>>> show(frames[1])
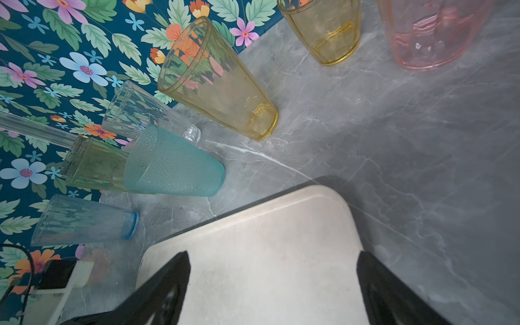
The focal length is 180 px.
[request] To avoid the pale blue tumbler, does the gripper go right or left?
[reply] Right
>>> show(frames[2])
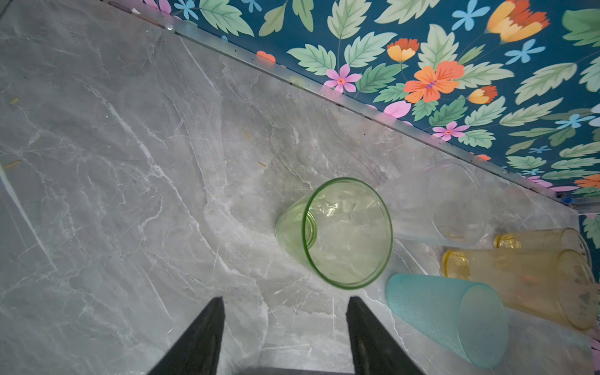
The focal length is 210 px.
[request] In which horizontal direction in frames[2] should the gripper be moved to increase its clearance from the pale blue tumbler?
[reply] Left
